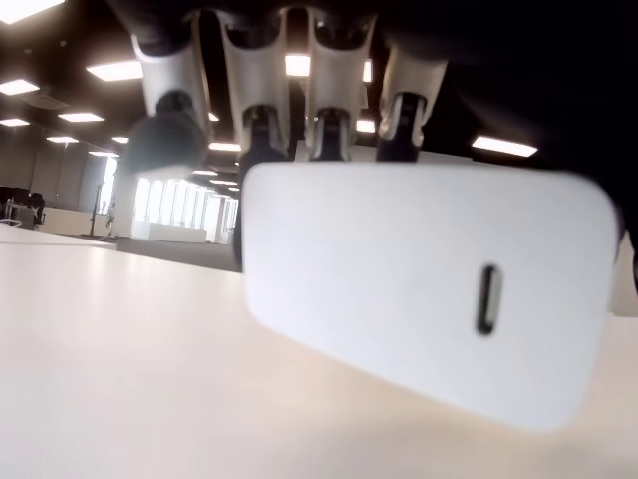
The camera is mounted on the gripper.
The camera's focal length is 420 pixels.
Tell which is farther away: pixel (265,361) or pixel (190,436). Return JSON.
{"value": "pixel (265,361)"}
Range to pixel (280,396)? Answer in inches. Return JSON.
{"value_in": 5.3}
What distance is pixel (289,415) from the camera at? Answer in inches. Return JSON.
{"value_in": 4.7}
